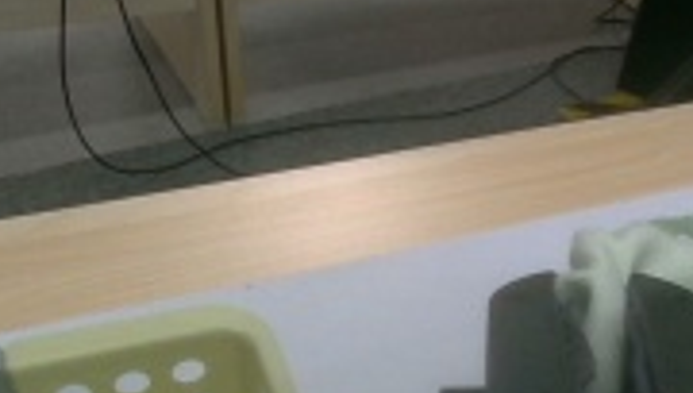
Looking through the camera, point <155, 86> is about 62.1 inches away.
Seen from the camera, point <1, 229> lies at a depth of 16.8 inches.
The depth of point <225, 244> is 16.6 inches.
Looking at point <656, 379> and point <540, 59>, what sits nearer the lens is point <656, 379>.
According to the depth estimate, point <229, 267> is 16.1 inches from the camera.
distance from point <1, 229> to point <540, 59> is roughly 66.5 inches
